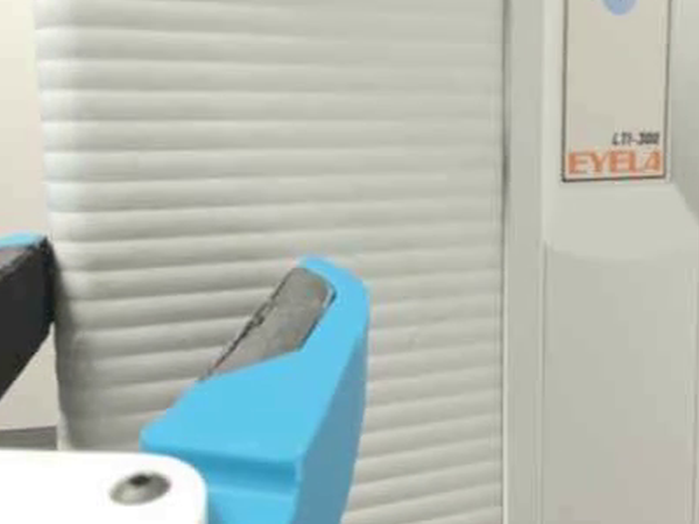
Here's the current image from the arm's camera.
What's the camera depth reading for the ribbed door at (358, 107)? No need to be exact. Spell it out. Twenty-six centimetres.
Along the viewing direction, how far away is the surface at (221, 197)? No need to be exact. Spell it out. Twenty-five centimetres.
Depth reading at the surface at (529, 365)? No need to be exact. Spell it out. Twenty-nine centimetres.
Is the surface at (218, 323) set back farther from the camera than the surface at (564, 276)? No.
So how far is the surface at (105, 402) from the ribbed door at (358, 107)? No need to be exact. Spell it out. Twelve centimetres.
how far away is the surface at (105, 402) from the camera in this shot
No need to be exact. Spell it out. Twenty-five centimetres.
